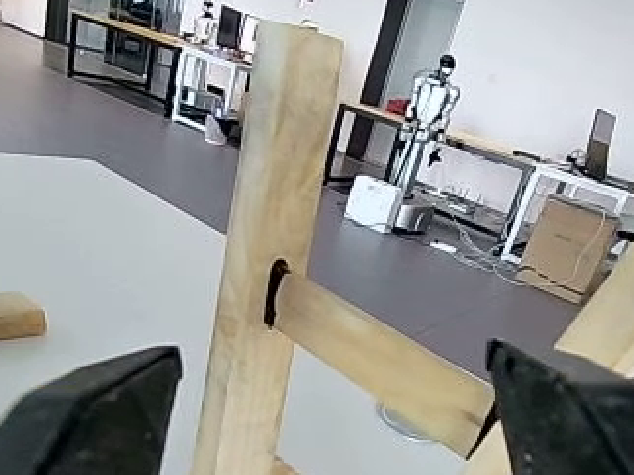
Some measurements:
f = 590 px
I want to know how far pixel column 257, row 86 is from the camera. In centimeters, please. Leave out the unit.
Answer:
19.9
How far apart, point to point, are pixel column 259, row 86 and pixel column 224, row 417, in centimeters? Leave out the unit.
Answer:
12.1
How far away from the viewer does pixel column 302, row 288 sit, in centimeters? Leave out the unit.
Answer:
20.8
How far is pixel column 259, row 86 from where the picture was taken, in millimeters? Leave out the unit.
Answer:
198
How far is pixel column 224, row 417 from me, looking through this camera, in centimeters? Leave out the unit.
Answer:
22.5
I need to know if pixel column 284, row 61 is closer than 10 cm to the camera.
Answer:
No.
